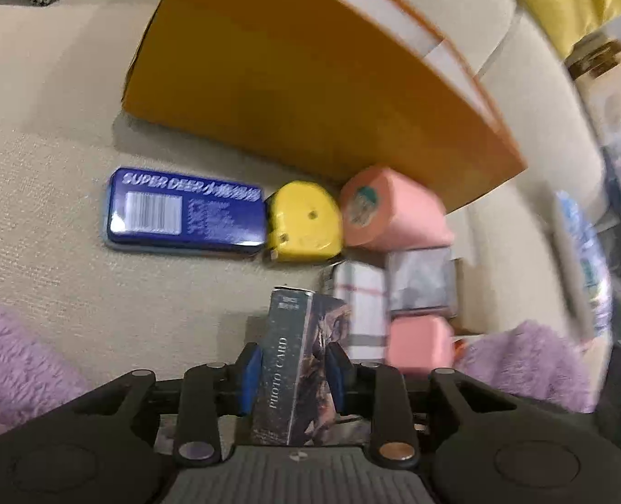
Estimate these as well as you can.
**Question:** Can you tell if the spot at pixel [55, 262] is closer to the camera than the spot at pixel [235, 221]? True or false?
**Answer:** True.

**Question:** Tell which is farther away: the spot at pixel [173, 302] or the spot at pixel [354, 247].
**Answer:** The spot at pixel [354, 247].

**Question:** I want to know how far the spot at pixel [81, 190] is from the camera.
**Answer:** Around 0.135 m.

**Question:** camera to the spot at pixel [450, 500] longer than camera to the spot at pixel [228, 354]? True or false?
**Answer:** False.

